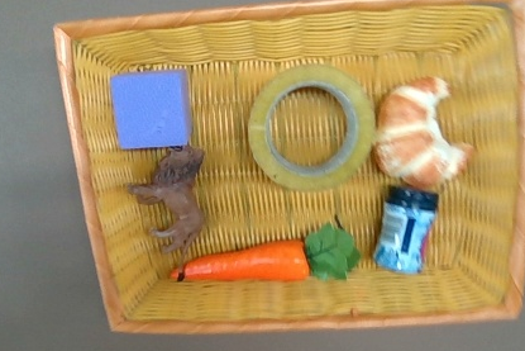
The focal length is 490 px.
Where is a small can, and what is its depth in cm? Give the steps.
Pixel: (410, 210)
Edges: (397, 270), (414, 189)
Size in pixels = sqrt((414 - 397)^2 + (270 - 189)^2) = 83 px
True size: about 7.7 cm
Depth = focal length * true size / size in pixels = 490 * 7.7 / 83 = 45.5 cm
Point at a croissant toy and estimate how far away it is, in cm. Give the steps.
Pixel: (410, 148)
Edges: (397, 87), (436, 185)
Size in pixels = sqrt((436 - 397)^2 + (185 - 87)^2) = 105 px
True size: about 9.4 cm
Depth = focal length * true size / size in pixels = 490 * 9.4 / 105 = 43.9 cm
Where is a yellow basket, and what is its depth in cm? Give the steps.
Pixel: (467, 37)
Edges: (292, 2), (316, 328)
Size in pixels = sqrt((316 - 292)^2 + (328 - 2)^2) = 327 px
True size: about 28.6 cm
Depth = focal length * true size / size in pixels = 490 * 28.6 / 327 = 42.9 cm
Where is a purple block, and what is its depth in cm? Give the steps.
Pixel: (152, 100)
Edges: (148, 72), (155, 147)
Size in pixels = sqrt((155 - 148)^2 + (147 - 72)^2) = 75 px
True size: about 6.1 cm
Depth = focal length * true size / size in pixels = 490 * 6.1 / 75 = 39.9 cm
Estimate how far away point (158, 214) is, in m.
0.502
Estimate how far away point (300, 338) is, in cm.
53.4
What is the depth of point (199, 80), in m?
0.469
